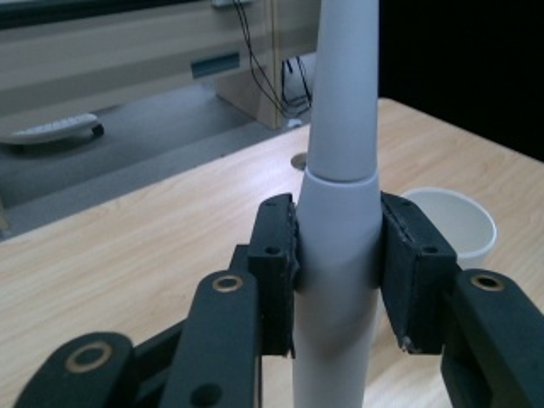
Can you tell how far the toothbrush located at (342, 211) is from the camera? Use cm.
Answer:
8.7
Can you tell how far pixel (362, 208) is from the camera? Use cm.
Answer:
8.7
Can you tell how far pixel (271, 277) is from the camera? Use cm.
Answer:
7.5
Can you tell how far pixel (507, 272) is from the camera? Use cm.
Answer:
34.1
